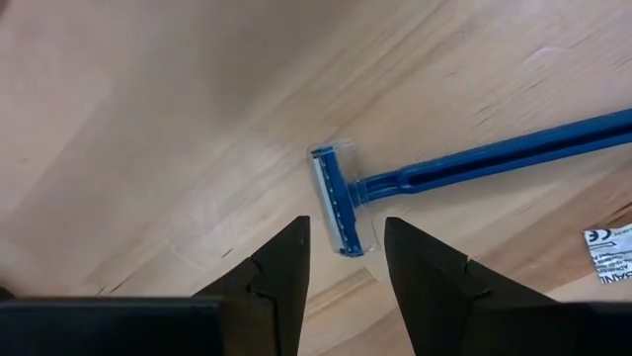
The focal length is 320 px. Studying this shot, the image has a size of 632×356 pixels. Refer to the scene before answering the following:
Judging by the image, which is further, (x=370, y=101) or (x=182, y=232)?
(x=182, y=232)

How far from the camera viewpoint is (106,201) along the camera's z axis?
145mm

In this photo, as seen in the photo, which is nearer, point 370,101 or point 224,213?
point 370,101

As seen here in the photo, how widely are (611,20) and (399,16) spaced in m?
0.062

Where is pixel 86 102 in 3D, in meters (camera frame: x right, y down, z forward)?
(-0.093, -0.031, 0.126)

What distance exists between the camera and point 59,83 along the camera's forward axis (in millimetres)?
124

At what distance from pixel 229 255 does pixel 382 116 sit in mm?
94

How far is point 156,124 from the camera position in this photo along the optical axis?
0.415 ft

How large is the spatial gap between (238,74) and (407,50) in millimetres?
59

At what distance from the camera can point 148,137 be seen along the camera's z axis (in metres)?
0.129

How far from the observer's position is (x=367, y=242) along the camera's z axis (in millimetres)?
136

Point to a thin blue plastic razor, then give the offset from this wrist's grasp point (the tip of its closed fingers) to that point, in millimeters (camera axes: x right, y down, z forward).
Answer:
(464,168), offset (42, -23, 4)

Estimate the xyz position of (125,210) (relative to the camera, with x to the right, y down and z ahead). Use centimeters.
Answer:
(-8.8, 1.4, 14.6)

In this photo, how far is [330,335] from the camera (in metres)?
0.162

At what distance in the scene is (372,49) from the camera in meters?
0.105

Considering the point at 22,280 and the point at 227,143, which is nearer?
the point at 227,143

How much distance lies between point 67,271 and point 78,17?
129 millimetres

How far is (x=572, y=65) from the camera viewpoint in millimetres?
100
